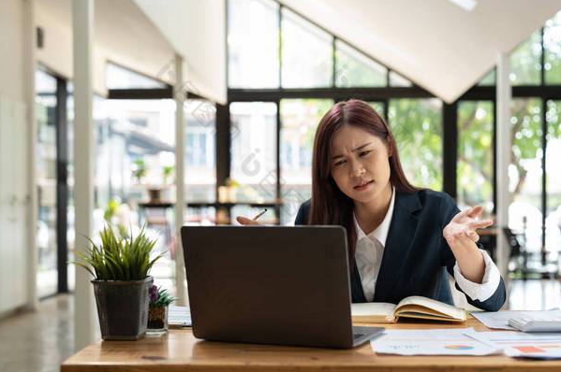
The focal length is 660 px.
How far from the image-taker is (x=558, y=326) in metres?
1.41

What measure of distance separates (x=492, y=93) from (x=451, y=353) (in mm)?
9375

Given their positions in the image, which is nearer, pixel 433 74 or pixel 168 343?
pixel 168 343

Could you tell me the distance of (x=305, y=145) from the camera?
10.4m

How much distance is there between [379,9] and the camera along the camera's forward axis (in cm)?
760

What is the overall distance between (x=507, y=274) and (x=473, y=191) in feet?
11.9

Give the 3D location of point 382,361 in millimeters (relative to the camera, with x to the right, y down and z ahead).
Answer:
(185, 319, 1192)

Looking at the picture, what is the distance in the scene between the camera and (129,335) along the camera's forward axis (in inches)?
55.3

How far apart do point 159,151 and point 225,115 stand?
1288 mm

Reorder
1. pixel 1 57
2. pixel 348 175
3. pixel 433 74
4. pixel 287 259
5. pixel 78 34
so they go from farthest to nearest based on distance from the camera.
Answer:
pixel 433 74 → pixel 1 57 → pixel 78 34 → pixel 348 175 → pixel 287 259

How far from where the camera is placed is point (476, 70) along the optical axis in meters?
7.59

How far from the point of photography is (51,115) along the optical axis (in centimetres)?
771

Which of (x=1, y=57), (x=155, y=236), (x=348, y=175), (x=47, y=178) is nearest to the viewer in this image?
(x=155, y=236)

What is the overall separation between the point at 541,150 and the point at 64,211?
6709 millimetres

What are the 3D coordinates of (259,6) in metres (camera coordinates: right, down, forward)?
(-0.34, -2.95, 10.74)

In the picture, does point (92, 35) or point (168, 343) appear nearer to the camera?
point (168, 343)

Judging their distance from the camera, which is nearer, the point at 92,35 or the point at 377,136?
the point at 377,136

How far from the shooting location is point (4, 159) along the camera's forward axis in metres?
6.22

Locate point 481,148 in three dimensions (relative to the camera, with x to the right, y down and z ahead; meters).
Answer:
(3.09, -0.58, 10.07)

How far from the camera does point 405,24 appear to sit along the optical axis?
7.58 meters

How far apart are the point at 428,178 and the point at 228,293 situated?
918 centimetres

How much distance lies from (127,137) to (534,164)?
5.89m

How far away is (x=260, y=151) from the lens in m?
10.4
